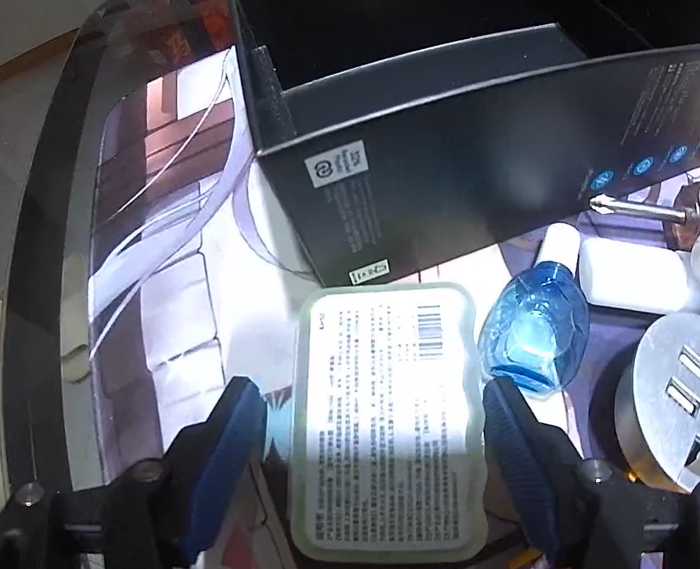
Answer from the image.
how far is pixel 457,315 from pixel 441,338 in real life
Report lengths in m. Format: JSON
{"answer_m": 0.008}
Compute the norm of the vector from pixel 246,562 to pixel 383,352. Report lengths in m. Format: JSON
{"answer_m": 0.080}
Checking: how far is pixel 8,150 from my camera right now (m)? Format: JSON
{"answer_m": 1.071}
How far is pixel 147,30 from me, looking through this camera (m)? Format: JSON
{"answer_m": 0.306}
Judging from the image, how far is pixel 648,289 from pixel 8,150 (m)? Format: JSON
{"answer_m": 1.636}
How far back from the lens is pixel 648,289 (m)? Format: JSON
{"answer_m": 0.111}
